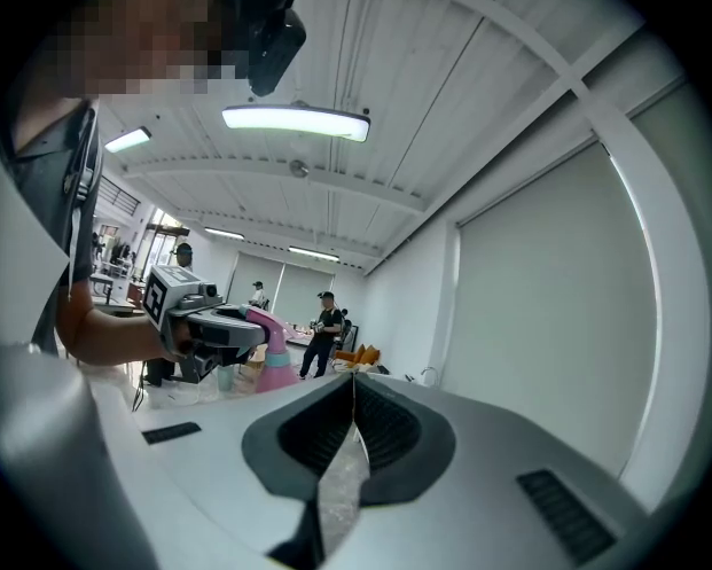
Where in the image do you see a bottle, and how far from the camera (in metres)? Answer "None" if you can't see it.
(272, 357), 0.21 m
